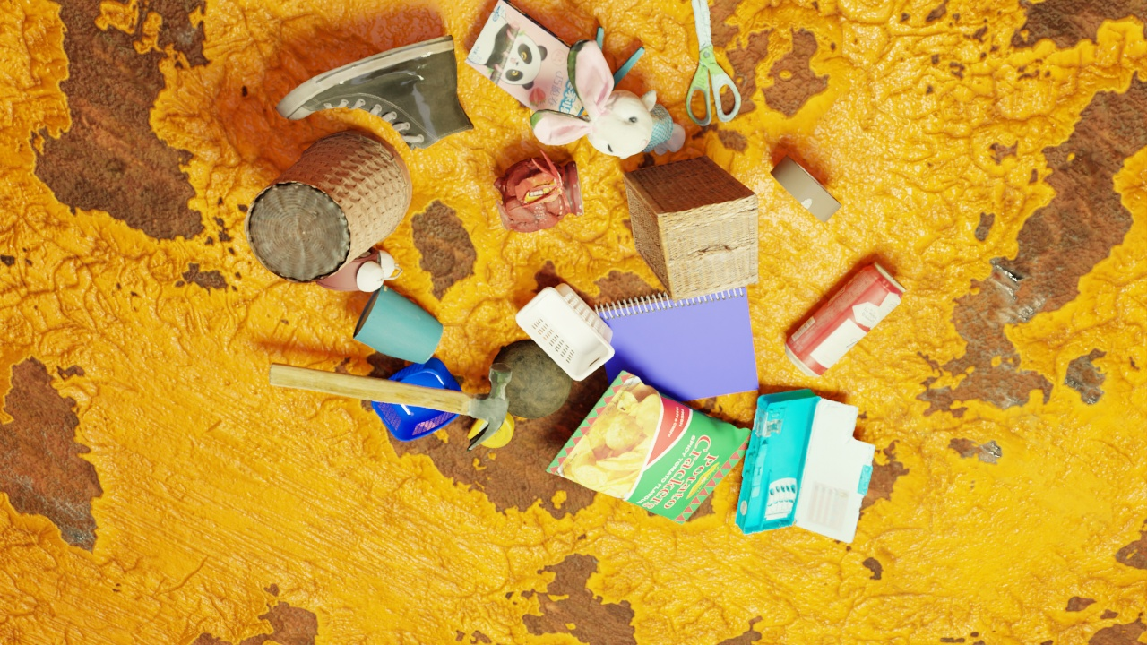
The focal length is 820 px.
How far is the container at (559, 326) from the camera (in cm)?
112.5
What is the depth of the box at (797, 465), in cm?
120.2
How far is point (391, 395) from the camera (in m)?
1.12
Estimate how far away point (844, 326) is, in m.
1.07
